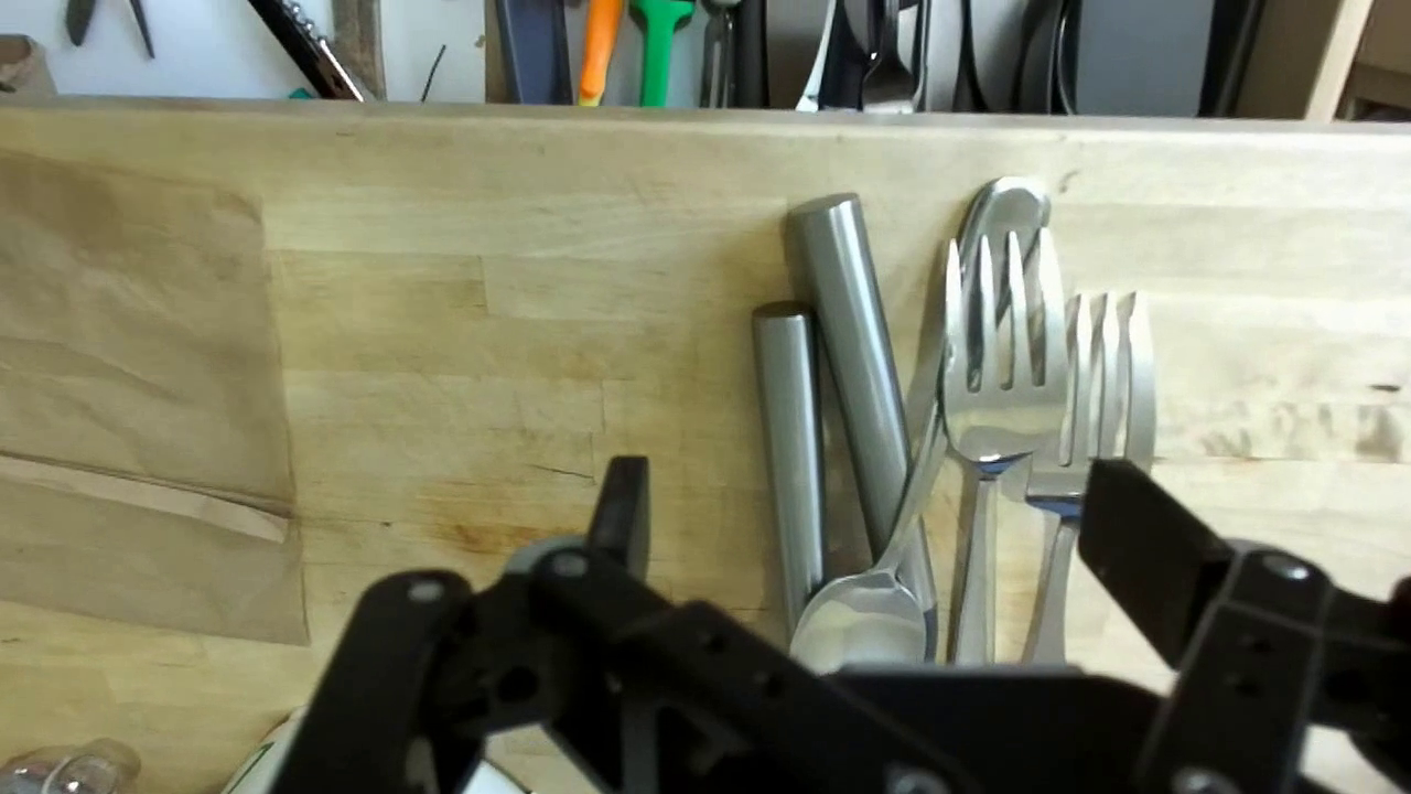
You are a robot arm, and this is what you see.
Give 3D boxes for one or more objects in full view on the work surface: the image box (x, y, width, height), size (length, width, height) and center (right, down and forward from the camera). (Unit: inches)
- metal rod: [753, 302, 72, 330], [4.6, 0.8, 1.2], [1.3, 0.8, 11.5] in

